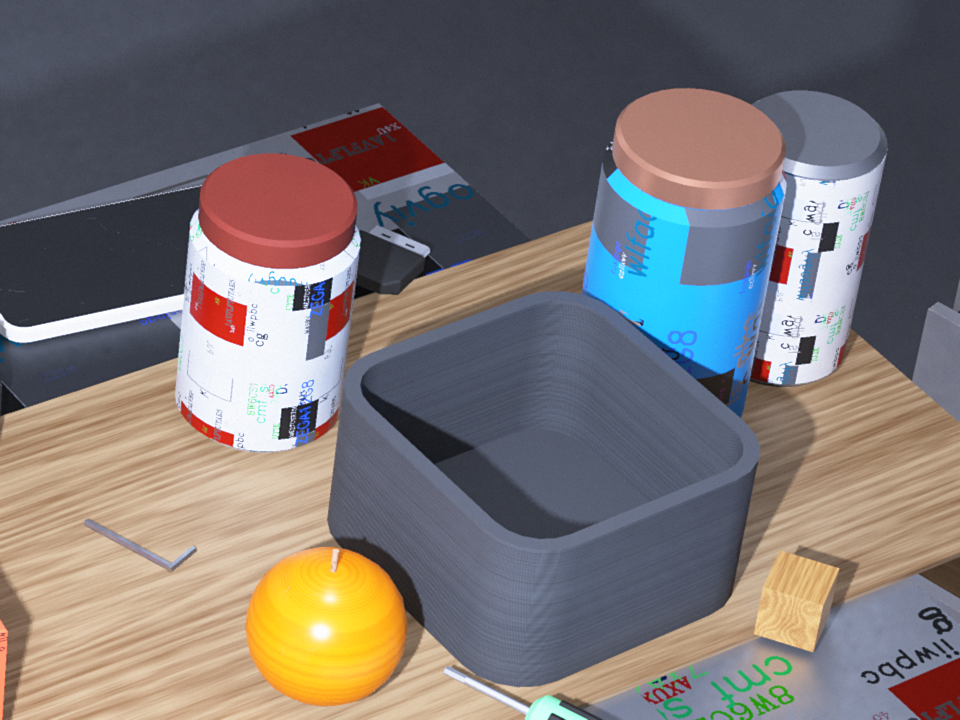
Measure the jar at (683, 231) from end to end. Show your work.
True size ≈ 11.2 cm
Edge pixels: (661, 348), (710, 91)
Apparent size = sqrt((710 - 661)^2 + (348 - 91)^2) = 262 px
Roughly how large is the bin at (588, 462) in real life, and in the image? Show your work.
True size ≈ 16.3 cm
Edge pixels: (367, 558), (724, 404)
Apparent size = sqrt((724 - 367)^2 + (558 - 404)^2) = 389 px
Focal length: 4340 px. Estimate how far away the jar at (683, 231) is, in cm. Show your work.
Depth = focal length * true size / apparent size = 4340 * 11.2 / 262 = 185.5 cm
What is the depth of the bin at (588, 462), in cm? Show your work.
Depth = focal length * true size / apparent size = 4340 * 16.3 / 389 = 181.9 cm
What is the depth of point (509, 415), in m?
1.890
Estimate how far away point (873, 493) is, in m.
1.899
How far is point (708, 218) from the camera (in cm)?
182.5
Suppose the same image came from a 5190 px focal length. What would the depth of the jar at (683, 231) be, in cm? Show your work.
Depth = focal length * true size / apparent size = 5190 * 11.2 / 262 = 221.9 cm
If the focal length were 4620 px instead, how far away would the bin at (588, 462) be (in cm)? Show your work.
Depth = focal length * true size / apparent size = 4620 * 16.3 / 389 = 193.6 cm
